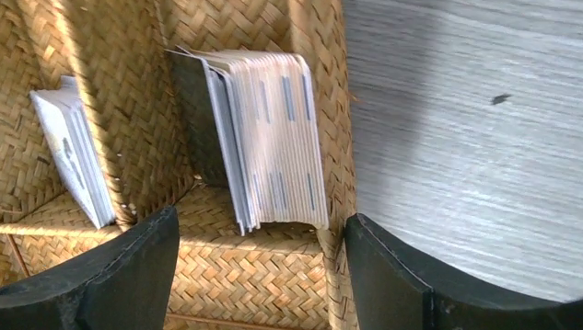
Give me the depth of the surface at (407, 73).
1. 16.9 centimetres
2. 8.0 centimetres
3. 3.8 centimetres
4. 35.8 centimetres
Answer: 1.
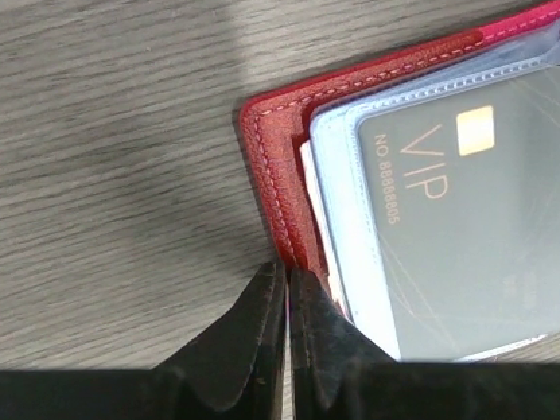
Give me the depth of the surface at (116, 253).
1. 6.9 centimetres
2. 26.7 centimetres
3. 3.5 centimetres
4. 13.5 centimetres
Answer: 4.
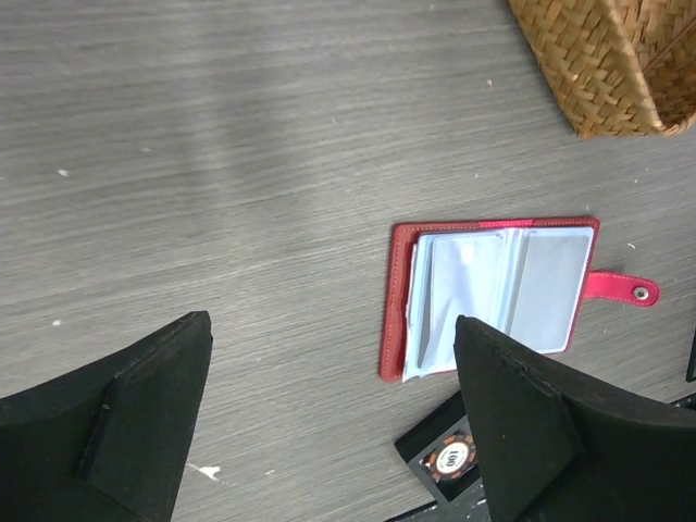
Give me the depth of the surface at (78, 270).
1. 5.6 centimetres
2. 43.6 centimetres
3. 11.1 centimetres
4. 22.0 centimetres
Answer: 4.
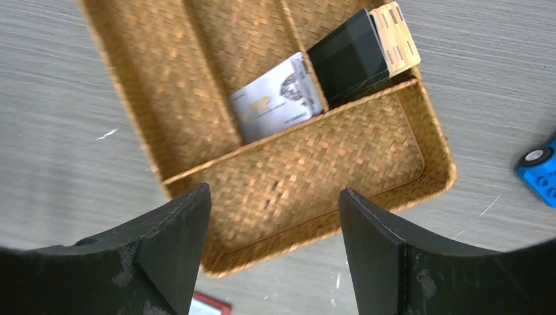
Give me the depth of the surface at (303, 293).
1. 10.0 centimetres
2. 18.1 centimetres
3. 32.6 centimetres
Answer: 3.
